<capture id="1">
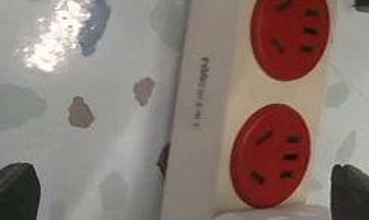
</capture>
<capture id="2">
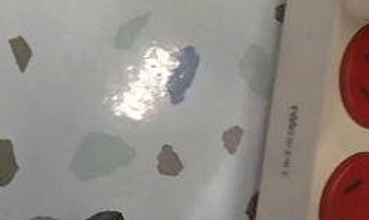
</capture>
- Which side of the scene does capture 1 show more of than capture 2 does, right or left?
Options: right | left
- right
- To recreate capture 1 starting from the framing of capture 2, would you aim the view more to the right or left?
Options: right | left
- right
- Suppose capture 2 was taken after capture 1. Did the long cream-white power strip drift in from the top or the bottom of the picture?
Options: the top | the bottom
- the top
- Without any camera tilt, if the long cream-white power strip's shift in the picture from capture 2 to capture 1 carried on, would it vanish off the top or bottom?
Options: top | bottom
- top
